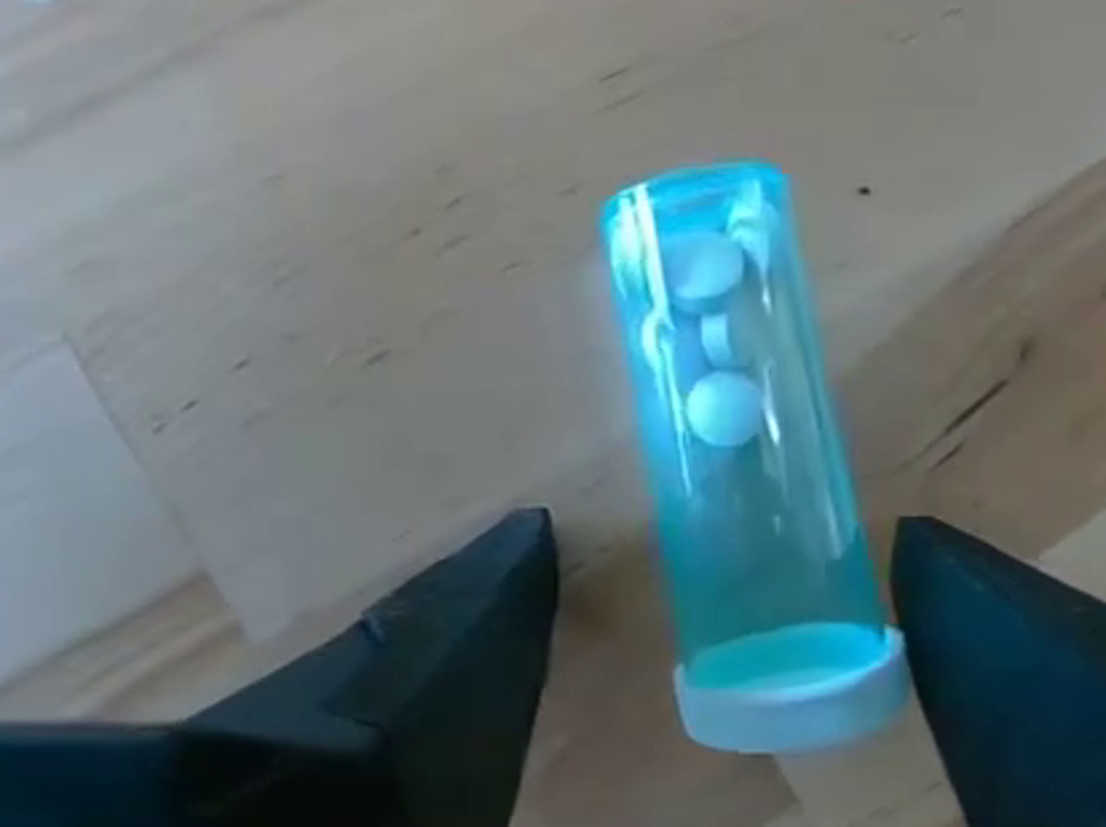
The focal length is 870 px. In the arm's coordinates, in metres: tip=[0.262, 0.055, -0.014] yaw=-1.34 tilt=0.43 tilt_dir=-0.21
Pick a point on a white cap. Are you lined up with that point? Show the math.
White cap: pixel (780, 715)
Spot straight below the gripper: (739, 557)
Offset right in the image ≈ -0.001 m
Offset up in the image ≈ -0.015 m
Image right, in the arm's axes = (cos(yaw), sin(yaw)) = (cos(-1.34), sin(-1.34)) = (0.229, -0.973)
Image up, in the arm's axes = (-sin(yaw), cos(yaw)) = (0.973, 0.229)
Move = offset right × image right + offset up × image up = -0.001 × (0.229, -0.973) + (-0.015) × (0.973, 0.229) = (-0.015, -0.002) m
New position = tip + move = (0.262, 0.055) + (-0.015, -0.002) = (0.247, 0.053) m
Length of the move = √((-0.015)² + (-0.002)²) = 0.015 m
Lined up (within 0.02 m)? 0.015 < 0.02, so yes
